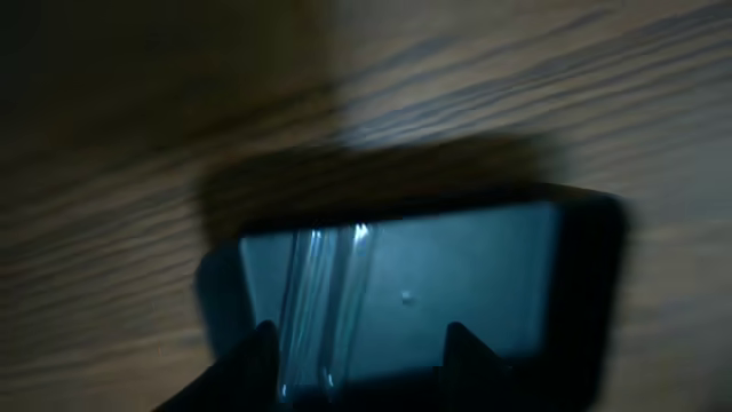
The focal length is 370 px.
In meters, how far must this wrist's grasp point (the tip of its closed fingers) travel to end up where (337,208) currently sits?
0.09

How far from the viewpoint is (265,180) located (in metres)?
0.17

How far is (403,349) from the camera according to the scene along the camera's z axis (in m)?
0.21

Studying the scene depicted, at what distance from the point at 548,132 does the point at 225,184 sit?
16.0 cm

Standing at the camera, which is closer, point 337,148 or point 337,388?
point 337,148

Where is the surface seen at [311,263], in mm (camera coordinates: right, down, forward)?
(-24, 29, 188)

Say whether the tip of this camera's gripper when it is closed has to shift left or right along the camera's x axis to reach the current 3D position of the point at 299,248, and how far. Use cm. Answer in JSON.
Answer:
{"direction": "left", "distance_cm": 3.0}

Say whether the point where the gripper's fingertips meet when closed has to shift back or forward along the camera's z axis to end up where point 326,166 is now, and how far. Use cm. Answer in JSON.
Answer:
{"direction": "forward", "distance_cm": 7.7}

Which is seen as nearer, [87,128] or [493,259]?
[87,128]

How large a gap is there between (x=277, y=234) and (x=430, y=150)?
0.09 m

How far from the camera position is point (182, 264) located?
18.4cm

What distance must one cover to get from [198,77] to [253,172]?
1.79 inches

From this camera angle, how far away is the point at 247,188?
17.2 cm

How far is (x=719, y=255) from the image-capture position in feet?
0.75

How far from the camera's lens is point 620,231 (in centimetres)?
16.3

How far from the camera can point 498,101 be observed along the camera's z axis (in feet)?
0.58

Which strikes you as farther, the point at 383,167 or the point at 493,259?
the point at 493,259

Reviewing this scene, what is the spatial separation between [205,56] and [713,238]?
300 millimetres

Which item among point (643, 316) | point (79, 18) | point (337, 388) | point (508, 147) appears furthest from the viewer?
point (643, 316)

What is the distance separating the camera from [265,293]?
189mm

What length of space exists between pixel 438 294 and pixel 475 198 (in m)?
0.06

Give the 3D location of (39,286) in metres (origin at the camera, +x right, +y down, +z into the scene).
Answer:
(-0.153, 0.038, 0.175)

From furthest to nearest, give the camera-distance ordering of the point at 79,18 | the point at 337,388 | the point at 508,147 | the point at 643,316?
the point at 643,316, the point at 337,388, the point at 508,147, the point at 79,18

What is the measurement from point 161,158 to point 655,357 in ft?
1.08

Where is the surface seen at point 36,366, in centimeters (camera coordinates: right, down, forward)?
(-16.6, 8.2, 18.9)

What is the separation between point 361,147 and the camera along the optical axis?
0.17m

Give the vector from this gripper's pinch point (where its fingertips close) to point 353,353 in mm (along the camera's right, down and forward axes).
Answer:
(-3, 47, 113)
